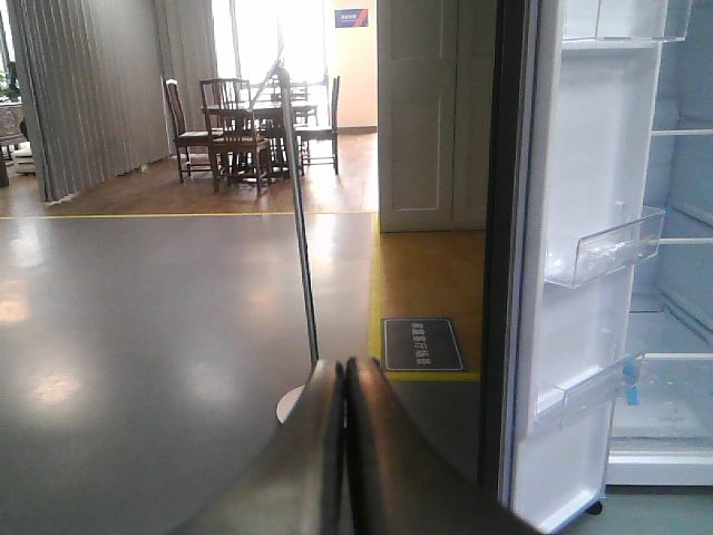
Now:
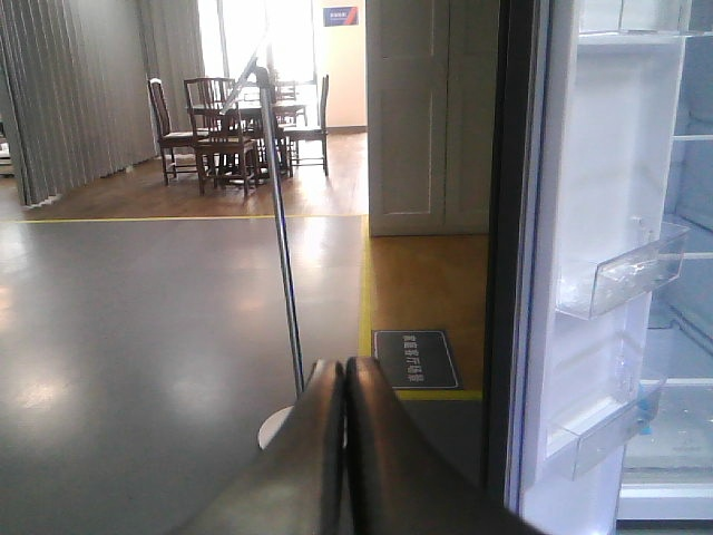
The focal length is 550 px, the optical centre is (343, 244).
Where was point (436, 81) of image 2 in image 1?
[444, 82]
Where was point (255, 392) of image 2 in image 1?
[272, 373]
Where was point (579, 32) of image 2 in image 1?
[563, 39]
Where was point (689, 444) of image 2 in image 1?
[674, 415]
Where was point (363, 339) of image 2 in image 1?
[373, 326]
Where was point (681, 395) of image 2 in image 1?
[666, 369]
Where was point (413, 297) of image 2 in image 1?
[421, 288]
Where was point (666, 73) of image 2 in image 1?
[645, 73]
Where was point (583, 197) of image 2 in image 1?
[569, 183]
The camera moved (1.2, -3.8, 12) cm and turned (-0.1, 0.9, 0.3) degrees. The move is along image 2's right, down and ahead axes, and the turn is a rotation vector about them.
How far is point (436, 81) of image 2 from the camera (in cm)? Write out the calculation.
In image 1: (444, 82)
Lens distortion: small
Without the rotation = (444, 82) rotated by (0.1, -0.9, -0.3) degrees = (434, 81)
Parallax in x = 434 − 436 = -2 px, too small to triangulate
Depth ≈ 341.3 cm
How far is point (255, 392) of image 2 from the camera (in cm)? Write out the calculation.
In image 1: (272, 373)
Lens distortion: small
Without the rotation = (272, 373) rotated by (0.1, -0.9, -0.3) degrees = (264, 373)
Parallax in y = 373 − 392 = -19 px
Pixels from centre = 373 − 244 = 129 px
Depth = (focal length × move down − pixels from centre × move ahead) ÷ parallax = (550 × (-3.8) − 129 × 12) ÷ (-19) = (-2090 − 1548) ÷ (-19) = -3638 ÷ (-19) = 191.5 cm
